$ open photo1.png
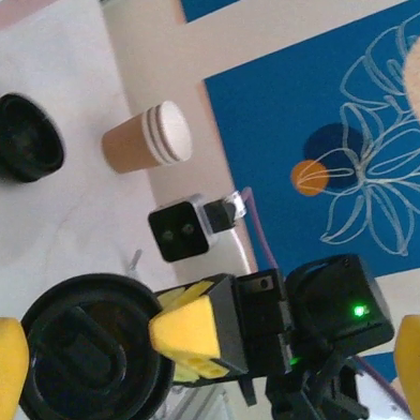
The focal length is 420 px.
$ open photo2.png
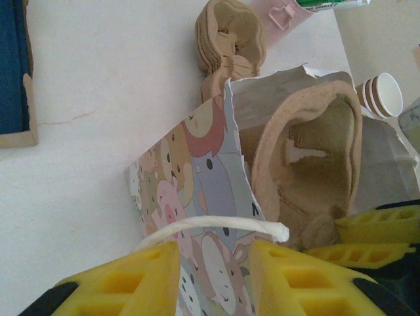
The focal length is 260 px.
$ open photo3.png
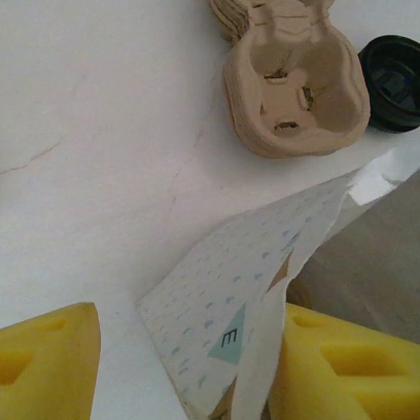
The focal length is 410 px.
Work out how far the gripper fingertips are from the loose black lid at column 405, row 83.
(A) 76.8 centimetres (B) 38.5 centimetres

B

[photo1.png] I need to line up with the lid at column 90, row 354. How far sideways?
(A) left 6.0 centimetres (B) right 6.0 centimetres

A

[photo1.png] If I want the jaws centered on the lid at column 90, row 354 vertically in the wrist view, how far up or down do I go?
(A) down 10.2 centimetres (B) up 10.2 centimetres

A

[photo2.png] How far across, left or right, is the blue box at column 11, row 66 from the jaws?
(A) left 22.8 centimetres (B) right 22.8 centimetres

A

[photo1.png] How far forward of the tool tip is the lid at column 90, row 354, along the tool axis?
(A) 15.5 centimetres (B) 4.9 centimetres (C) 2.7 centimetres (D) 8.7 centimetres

D

